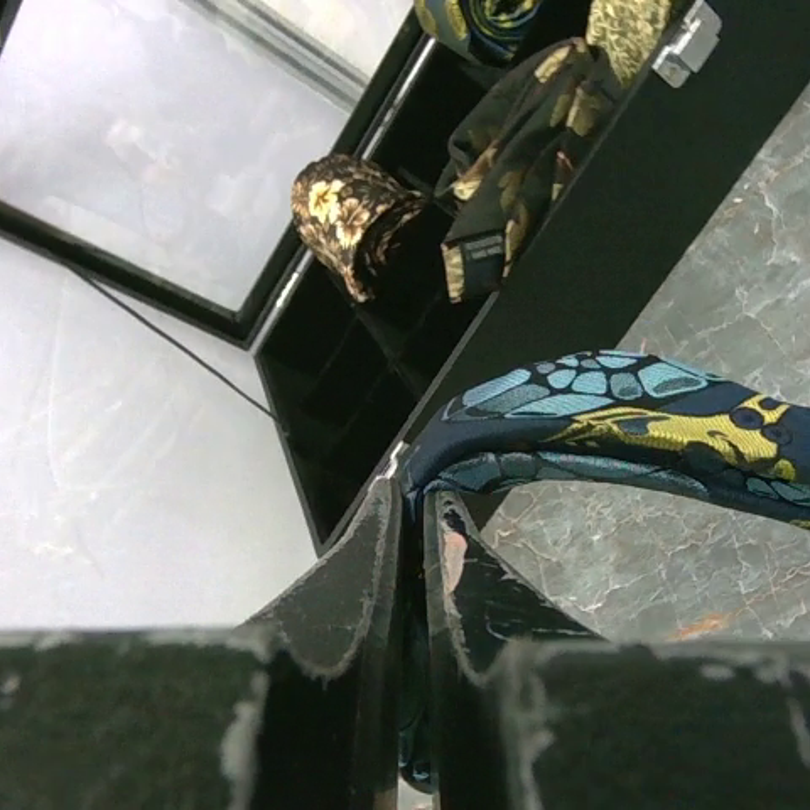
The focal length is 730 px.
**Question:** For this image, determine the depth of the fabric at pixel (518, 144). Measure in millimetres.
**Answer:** 305 mm

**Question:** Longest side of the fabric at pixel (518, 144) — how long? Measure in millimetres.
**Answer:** 109 mm

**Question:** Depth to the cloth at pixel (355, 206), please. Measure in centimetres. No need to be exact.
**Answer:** 44 cm

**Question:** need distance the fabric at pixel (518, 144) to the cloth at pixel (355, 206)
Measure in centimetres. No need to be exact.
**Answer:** 16 cm

